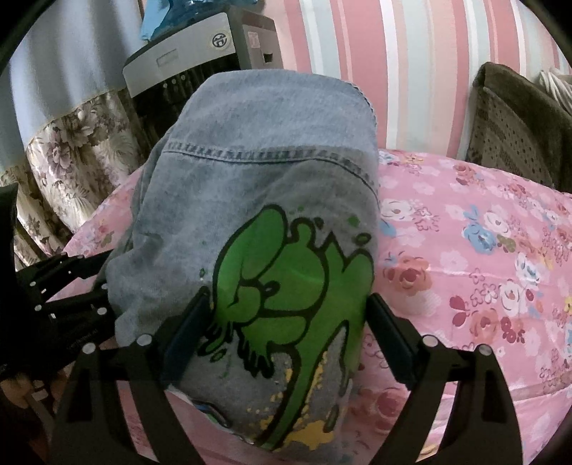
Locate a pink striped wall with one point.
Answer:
(393, 54)

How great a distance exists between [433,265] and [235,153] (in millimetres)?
165

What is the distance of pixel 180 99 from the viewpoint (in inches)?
15.98

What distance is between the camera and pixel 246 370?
76 mm

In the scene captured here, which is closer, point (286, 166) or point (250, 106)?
point (286, 166)

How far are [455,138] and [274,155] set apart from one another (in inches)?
30.74

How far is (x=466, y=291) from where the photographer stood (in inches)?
4.57

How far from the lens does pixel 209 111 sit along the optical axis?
14.7 centimetres

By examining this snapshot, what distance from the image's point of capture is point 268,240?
0.330 feet

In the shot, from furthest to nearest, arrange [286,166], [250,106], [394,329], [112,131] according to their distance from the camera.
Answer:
[112,131], [250,106], [286,166], [394,329]

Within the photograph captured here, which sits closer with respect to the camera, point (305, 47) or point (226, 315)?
point (226, 315)

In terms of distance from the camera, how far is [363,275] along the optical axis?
3.85 inches

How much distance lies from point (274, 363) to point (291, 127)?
5.54 inches

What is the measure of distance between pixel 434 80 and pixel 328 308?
0.758 meters

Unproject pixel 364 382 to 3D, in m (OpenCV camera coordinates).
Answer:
(0.043, 0.082, 0.097)

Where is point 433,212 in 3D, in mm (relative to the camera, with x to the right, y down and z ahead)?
(140, -22, 175)

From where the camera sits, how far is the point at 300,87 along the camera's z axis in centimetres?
15.3

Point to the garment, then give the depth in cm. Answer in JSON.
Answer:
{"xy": [268, 172], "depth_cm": 12.8}

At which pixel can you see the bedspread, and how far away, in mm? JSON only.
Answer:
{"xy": [465, 268], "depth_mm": 128}

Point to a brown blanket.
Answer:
(518, 136)

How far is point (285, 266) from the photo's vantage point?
0.303 feet
